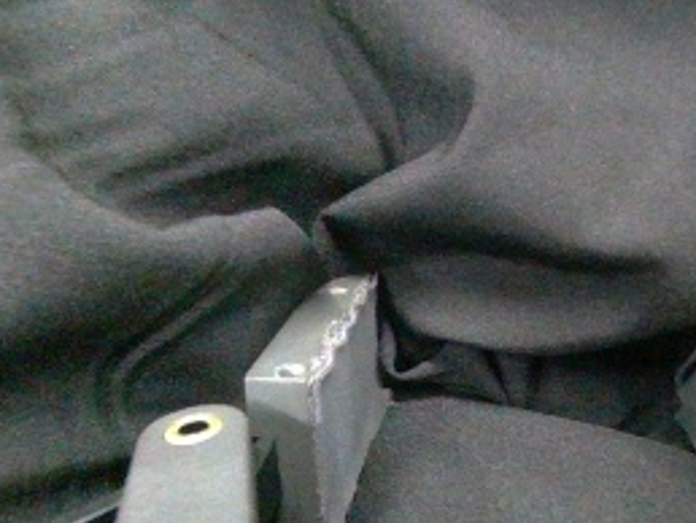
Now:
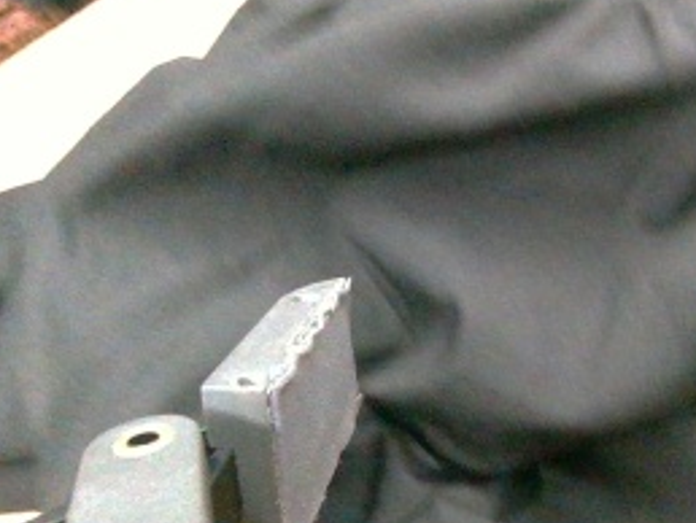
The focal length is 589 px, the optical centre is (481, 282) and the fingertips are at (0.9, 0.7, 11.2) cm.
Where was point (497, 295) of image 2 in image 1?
[532, 88]
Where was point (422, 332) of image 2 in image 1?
[419, 125]
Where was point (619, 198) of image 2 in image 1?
out of view
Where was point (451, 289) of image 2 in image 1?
[469, 73]
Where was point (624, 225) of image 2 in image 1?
out of view
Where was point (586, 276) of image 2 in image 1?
[664, 78]
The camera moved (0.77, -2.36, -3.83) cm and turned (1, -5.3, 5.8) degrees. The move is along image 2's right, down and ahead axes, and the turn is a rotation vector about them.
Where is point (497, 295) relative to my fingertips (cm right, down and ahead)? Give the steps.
In image 1: (532, 88)
Lens distortion: small
Corrected for the turn = (532, 88) rotated by (-1, 5.3, -5.8) degrees = (567, 90)
Shift in y = 90 - 295 = -205 px
Pixels from centre = 90 - 282 = -192 px
Depth = (focal length * move down - pixels from centre * move ahead) / shift = (589 * (-2.36) - (-192) * (-3.83)) / (-205) = (-1390.04 - 735.36) / (-205) = -2125.4 / (-205) = 10.4 cm
Right of the camera = (x - centre x) * depth / focal length = (497 - 481) * 10.4 / 589 = 0.3 cm
Down from the camera = (y - centre y) * depth / focal length = (295 - 282) * 10.4 / 589 = 0.2 cm
Offset = (right, down, depth) - fingertips = (0.3, 0.2, 10.4) - (0.9, 0.7, 11.2) = (-0.6, -0.5, -0.8) cm
Between the fingers? yes
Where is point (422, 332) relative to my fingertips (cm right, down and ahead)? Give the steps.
In image 1: (419, 125)
Lens distortion: small
Corrected for the turn = (419, 125) rotated by (-1, 5.3, -5.8) degrees = (459, 141)
Shift in y = 141 - 332 = -191 px
Pixels from centre = 141 - 282 = -141 px
Depth = (focal length * move down - pixels from centre * move ahead) / shift = (589 * (-2.36) - (-141) * (-3.83)) / (-191) = (-1390.04 - 540.03) / (-191) = -1930.07 / (-191) = 10.1 cm
Right of the camera = (x - centre x) * depth / focal length = (422 - 481) * 10.1 / 589 = -1.0 cm
Down from the camera = (y - centre y) * depth / focal length = (332 - 282) * 10.1 / 589 = 0.9 cm
Offset = (right, down, depth) - fingertips = (-1.0, 0.9, 10.1) - (0.9, 0.7, 11.2) = (-1.9, 0.2, -1.1) cm
Between the fingers? yes
